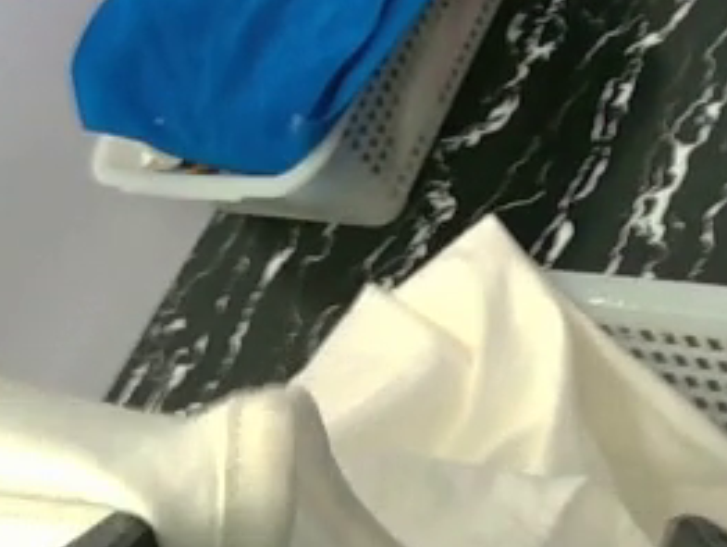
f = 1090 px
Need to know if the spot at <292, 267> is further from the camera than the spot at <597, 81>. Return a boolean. True
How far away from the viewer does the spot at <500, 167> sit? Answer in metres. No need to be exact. Approx. 0.69 m.
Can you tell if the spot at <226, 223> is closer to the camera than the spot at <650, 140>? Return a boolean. False
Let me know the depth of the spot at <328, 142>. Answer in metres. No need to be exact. Approx. 0.63 m.
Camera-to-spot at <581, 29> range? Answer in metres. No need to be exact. Approx. 0.71 m.
